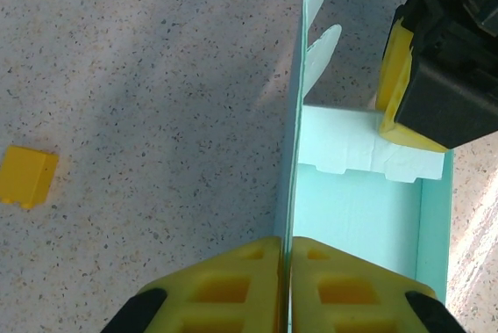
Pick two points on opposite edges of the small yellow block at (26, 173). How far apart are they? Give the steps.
Physical size ≈ 4.0 cm
Edge pixels: (19, 203), (32, 150)
Apparent size = √((32 − 19)² + (203 − 150)²) = 55 px
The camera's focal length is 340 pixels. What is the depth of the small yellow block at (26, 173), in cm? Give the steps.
Distance = focal length × physical size ÷ apparent size = 340 × 4.0 ÷ 55 = 24.7 cm
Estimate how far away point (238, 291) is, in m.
0.071
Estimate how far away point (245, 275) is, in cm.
7.0
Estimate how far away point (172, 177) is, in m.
0.264
